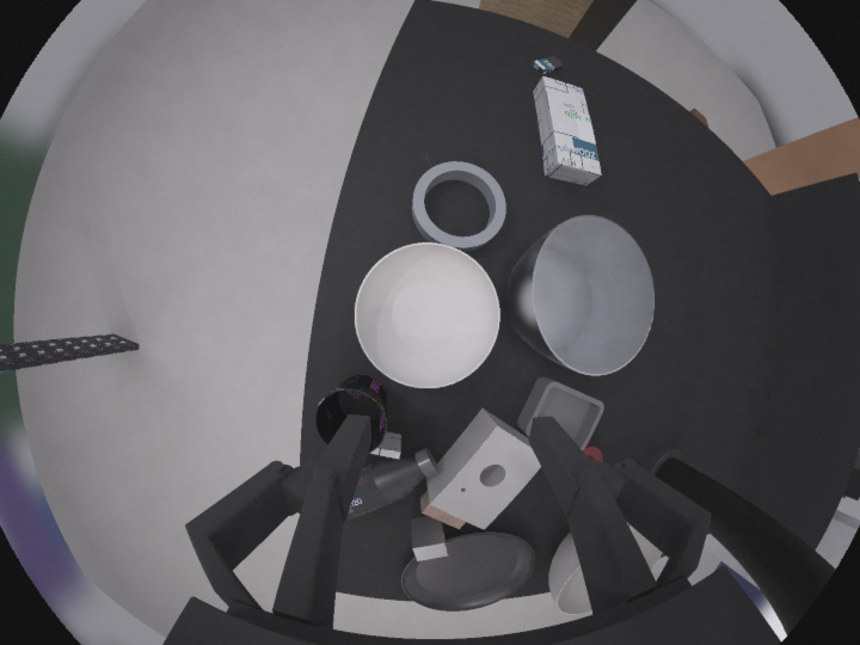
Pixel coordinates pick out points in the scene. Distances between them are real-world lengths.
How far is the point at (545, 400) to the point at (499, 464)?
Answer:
99 millimetres
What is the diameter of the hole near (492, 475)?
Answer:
27 millimetres
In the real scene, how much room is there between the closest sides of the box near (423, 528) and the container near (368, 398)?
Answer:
143 millimetres
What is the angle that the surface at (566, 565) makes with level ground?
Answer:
84 deg
